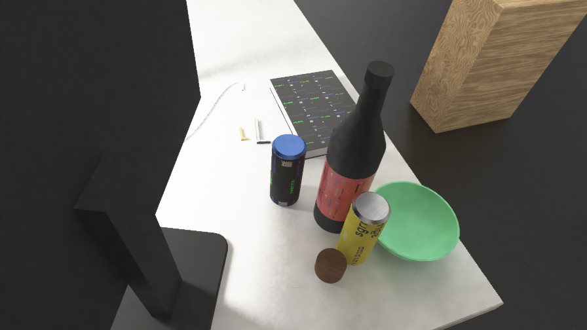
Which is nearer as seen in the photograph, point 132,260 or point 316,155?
point 132,260

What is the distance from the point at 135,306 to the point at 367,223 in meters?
0.336

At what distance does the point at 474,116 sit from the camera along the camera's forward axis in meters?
1.896

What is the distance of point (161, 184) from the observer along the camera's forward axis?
460 mm

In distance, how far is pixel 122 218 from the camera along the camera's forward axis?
301 mm

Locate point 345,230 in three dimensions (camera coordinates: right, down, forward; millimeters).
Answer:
(75, 94, 511)

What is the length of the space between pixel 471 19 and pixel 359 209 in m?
1.432

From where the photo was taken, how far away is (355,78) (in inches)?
85.06

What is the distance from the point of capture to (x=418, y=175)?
5.587 feet

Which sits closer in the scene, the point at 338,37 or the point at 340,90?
the point at 340,90

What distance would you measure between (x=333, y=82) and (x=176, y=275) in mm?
542

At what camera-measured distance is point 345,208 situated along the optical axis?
535mm

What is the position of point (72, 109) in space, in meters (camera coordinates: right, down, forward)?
(-0.162, -0.041, 0.260)

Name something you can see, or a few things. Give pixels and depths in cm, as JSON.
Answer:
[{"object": "cylinder", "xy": [330, 265], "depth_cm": 53.2}, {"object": "book", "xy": [312, 107], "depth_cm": 75.9}, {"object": "hex key", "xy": [258, 134], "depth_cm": 71.8}, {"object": "can", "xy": [287, 169], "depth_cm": 53.7}]

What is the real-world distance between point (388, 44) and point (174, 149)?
7.435 feet

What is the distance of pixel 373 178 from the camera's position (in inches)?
19.73

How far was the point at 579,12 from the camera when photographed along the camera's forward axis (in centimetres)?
154.0

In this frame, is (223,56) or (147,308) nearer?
(147,308)
